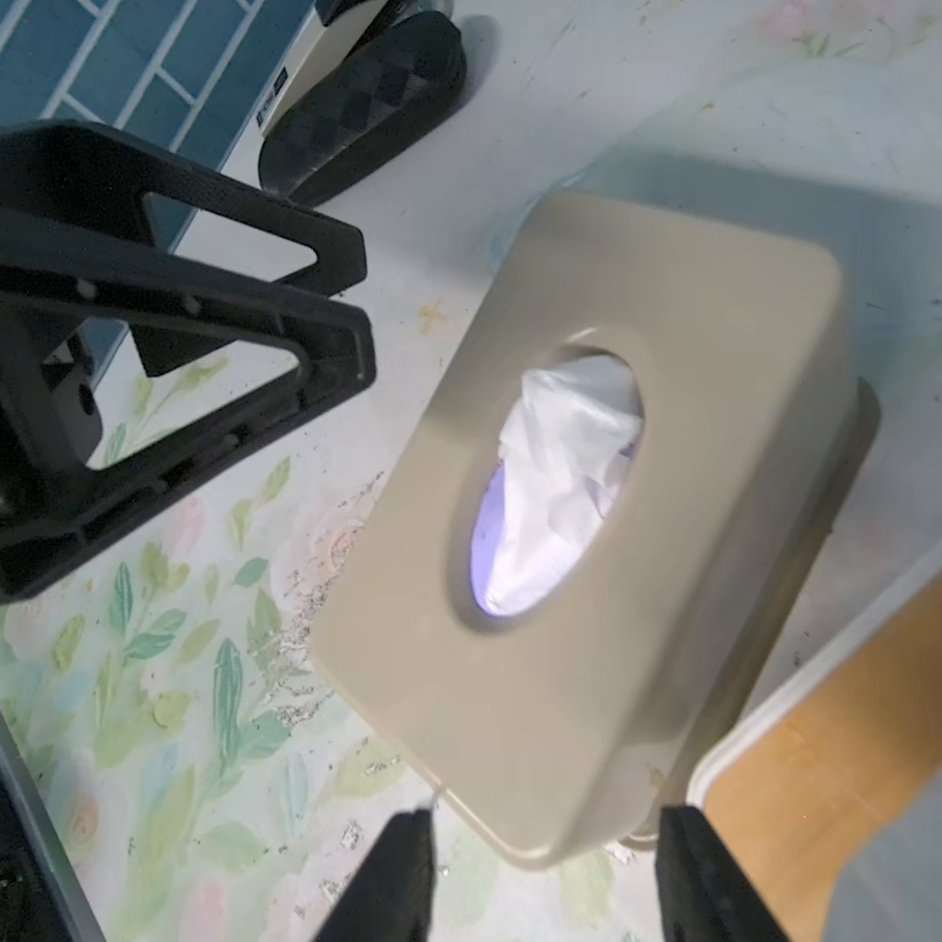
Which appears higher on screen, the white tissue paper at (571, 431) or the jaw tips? the white tissue paper at (571, 431)
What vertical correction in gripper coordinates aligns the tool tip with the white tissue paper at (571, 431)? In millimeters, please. up: 21
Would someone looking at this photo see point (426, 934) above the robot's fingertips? no
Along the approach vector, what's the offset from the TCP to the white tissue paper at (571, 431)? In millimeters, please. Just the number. 99
